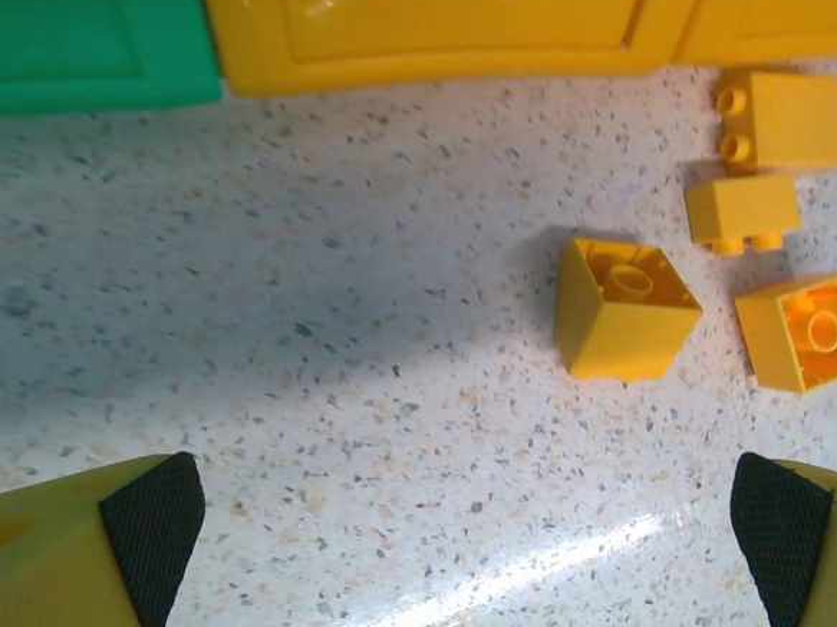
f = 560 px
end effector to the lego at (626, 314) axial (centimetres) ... 6
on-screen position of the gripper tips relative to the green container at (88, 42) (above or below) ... below
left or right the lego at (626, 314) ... right
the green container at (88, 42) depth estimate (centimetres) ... 11
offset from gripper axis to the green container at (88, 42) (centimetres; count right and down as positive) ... -8, -7
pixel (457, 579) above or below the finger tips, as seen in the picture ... below
